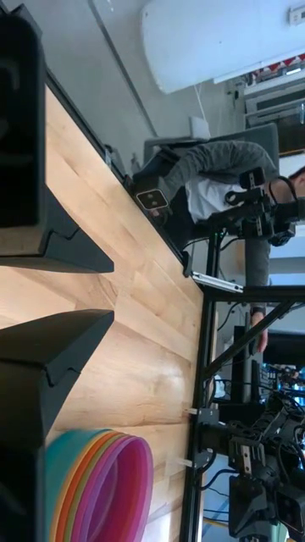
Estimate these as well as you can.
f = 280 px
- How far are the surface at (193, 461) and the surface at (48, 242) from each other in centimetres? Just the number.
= 71.6
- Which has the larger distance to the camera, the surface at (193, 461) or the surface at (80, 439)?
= surface at (193, 461)
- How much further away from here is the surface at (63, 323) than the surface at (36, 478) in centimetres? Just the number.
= 5.6
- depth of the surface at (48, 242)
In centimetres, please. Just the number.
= 5.9
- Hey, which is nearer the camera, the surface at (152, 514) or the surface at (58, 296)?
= surface at (58, 296)
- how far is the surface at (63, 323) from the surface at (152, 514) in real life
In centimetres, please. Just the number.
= 56.9
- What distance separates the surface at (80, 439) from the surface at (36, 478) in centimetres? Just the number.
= 29.1
